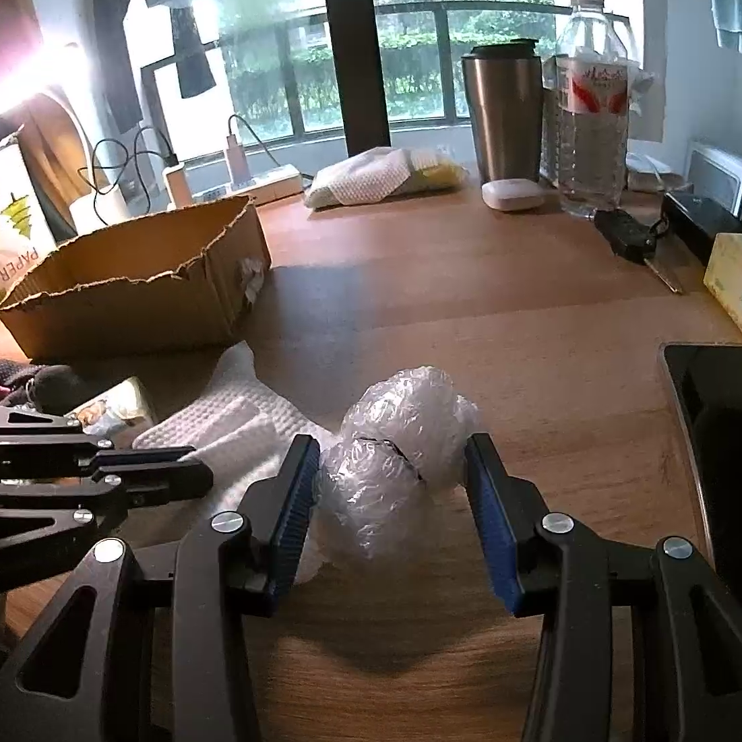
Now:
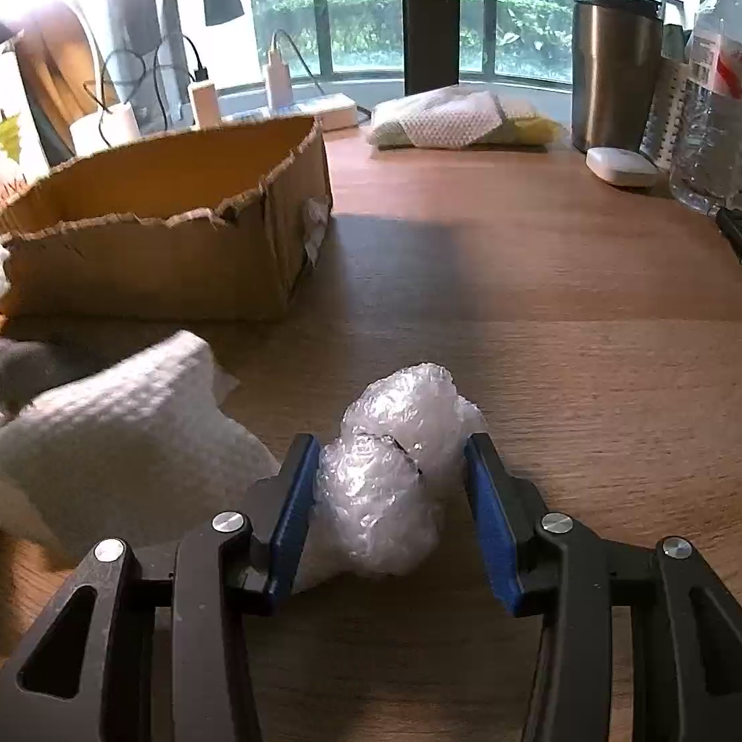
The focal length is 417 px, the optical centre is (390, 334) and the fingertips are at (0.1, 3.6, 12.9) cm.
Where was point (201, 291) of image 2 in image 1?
[170, 326]
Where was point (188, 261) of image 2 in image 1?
[161, 305]
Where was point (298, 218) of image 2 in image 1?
[236, 272]
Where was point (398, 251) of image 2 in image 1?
[317, 288]
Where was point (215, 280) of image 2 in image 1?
[180, 317]
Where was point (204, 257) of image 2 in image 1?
[170, 302]
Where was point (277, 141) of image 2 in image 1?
[221, 217]
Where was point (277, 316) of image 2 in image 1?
[226, 340]
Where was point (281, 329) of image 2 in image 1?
[226, 350]
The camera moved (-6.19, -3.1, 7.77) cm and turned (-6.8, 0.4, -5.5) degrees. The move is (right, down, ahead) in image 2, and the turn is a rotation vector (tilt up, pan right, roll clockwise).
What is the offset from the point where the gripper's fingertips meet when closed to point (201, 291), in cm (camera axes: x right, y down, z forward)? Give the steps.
Same point in image 1: (170, 326)
Lens distortion: noticeable, but triangulation still works here
Corrected for the turn = (170, 326) rotated by (6.8, -0.4, 5.5) degrees = (168, 254)
Disparity in y = 254 - 291 = -37 px
Pixels from centre = 254 - 334 = -80 px
Depth = (focal length * move down - pixels from centre * move ahead) / disparity = (417 * (-3.1) - (-80) * 7.77) / (-37) = (-1292.7 - (-621.6)) / (-37) = -671.1 / (-37) = 18.1 cm
Right of the camera ≈ -8.9 cm
Down from the camera ≈ -2.0 cm
From the fingertips = (right, down, depth) - fingertips = (-8.9, -2.0, 18.1) - (0.1, 3.6, 12.9) = (-9.0, -5.6, 5.2) cm
Is that point where the fingertips would close? no
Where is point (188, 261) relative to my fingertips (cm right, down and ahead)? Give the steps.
Same point in image 1: (161, 305)
Lens distortion: too large to triangulate
Depth by eye ≈ 16.7 cm
Right of the camera ≈ -9.0 cm
Down from the camera ≈ -3.2 cm
From the fingertips = (right, down, depth) - fingertips = (-9.0, -3.2, 16.7) - (0.1, 3.6, 12.9) = (-9.1, -6.8, 3.8) cm
Is that point where the fingertips would close? no
